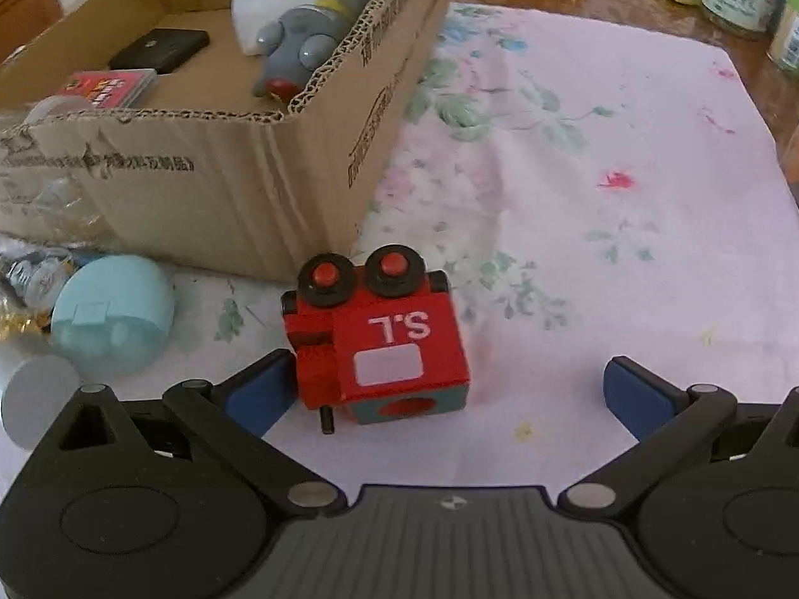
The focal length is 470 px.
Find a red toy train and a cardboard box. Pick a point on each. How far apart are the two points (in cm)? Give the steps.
Red toy train: pixel (372, 333), depth ~ 12.8 cm
Cardboard box: pixel (220, 178), depth ~ 12.1 cm
Offset in the image plane ~ 6.1 cm
Depth offset = 12.8 - 12.1 = 0.7 cm
Straight-line distance = sqrt(offset in the image plane**2 + depth offset**2) = sqrt(6.1**2 + 0.7**2) = 6.1 cm
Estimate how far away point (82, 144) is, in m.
0.115
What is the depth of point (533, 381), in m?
0.147
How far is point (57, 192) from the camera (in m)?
0.137
